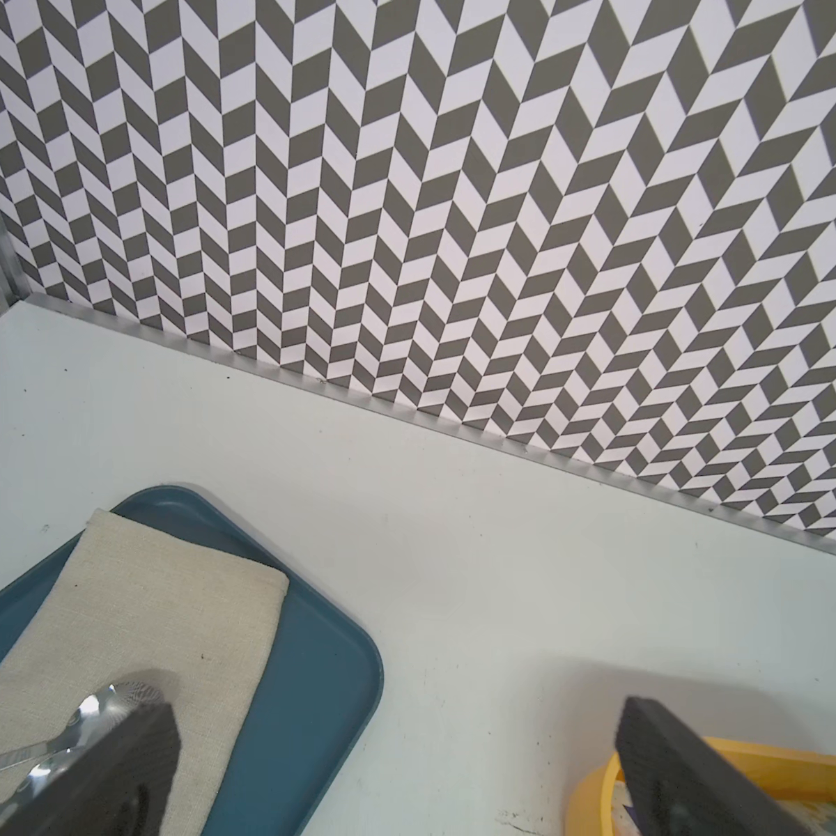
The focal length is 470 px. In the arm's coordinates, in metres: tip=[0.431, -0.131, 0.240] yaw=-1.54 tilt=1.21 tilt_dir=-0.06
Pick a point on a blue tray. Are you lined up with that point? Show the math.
Blue tray: pixel (318, 692)
Spot straight below the gripper: (271, 817)
Gap right in the picture: about 0.024 m
Gap up in the picture: about 0.062 m
Picture right, in the arm's axes = (cos(yaw), sin(yaw)) = (cos(-1.54), sin(-1.54)) = (0.031, -1.000)
Picture up, in the arm's axes = (-sin(yaw), cos(yaw)) = (1.000, 0.031)
Move = gap right * picture right + gap up * picture up = 0.024 * (0.031, -1.000) + 0.062 * (1.000, 0.031) = (0.063, -0.022) m
Goal = tip + move = (0.431, -0.131) + (0.063, -0.022) = (0.494, -0.153) m
Length of the move = sqrt(0.063^2 + (-0.022)^2) = 0.067 m
Lined up (within 0.02 m)? 0.067 >= 0.02, so no
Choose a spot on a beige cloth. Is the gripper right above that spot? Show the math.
Beige cloth: pixel (161, 611)
Spot straight below the gripper: (271, 817)
Gap right in the picture: about -0.084 m
Gap up in the picture: about 0.099 m
Picture right, in the arm's axes = (cos(yaw), sin(yaw)) = (cos(-1.54), sin(-1.54)) = (0.031, -1.000)
Picture up, in the arm's axes = (-sin(yaw), cos(yaw)) = (1.000, 0.031)
Move = gap right * picture right + gap up * picture up = -0.084 * (0.031, -1.000) + 0.099 * (1.000, 0.031) = (0.096, 0.087) m
Goal = tip + move = (0.431, -0.131) + (0.096, 0.087) = (0.527, -0.044) m
Length of the move = sqrt(0.096^2 + 0.087^2) = 0.130 m
Lined up (within 0.02 m)? 0.130 >= 0.02, so no
